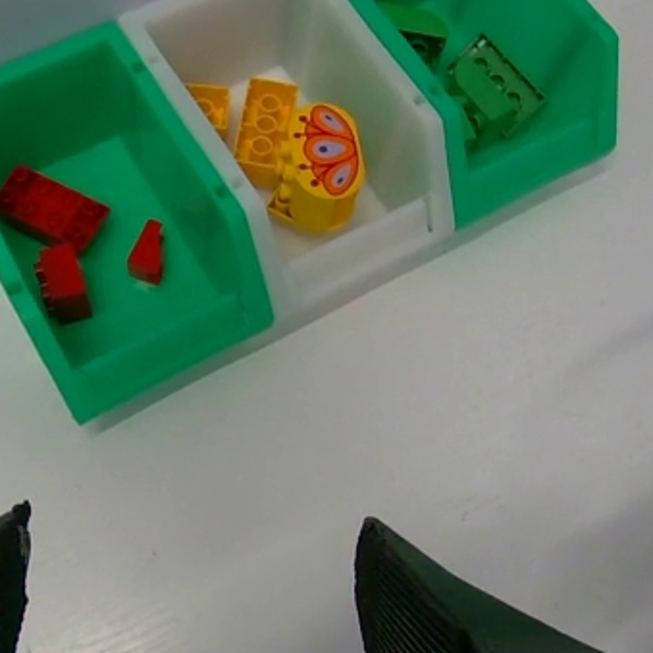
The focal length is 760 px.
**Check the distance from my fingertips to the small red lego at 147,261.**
roughly 30.9 cm

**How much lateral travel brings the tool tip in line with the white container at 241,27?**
1.4 cm to the right

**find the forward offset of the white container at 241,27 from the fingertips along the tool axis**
roughly 39.5 cm

